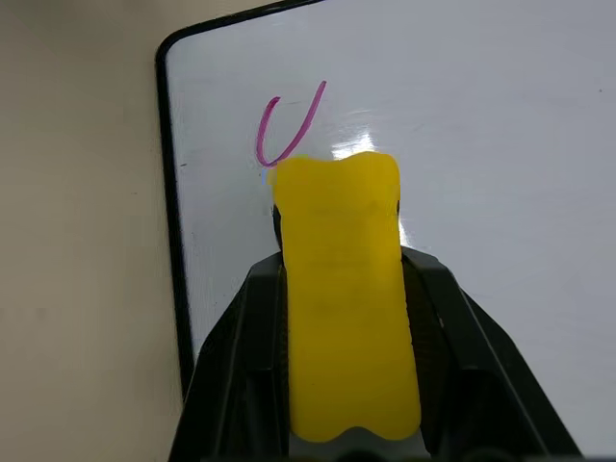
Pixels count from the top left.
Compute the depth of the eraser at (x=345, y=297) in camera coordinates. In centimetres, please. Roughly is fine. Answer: 8 cm
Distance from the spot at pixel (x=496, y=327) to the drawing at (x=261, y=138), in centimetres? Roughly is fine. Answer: 10 cm
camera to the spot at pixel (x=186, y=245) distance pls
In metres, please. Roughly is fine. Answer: 0.13 m
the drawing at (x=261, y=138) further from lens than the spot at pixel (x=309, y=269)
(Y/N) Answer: Y
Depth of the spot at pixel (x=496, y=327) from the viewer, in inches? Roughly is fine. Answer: 3 in
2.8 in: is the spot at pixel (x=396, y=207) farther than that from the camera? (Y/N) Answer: Y
